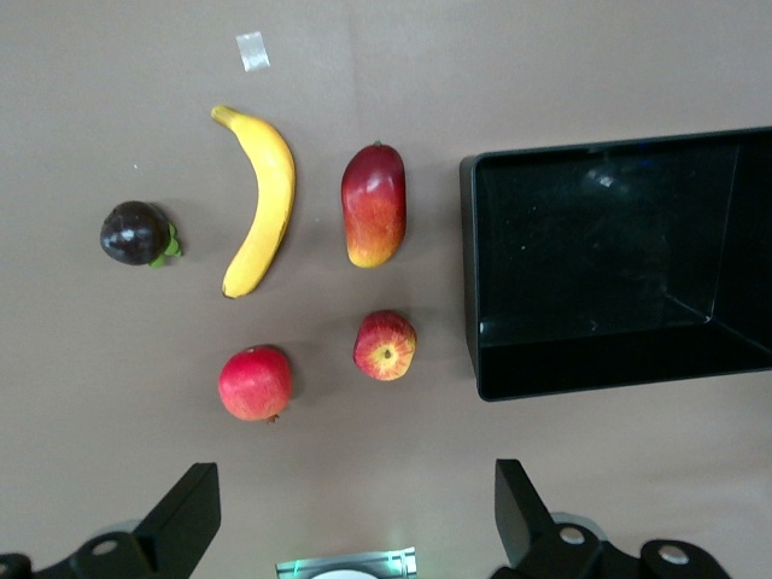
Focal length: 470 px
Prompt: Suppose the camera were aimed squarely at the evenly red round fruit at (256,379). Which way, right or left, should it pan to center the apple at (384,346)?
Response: Right.

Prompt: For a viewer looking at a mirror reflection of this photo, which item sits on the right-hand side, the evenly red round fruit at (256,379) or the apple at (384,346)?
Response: The evenly red round fruit.

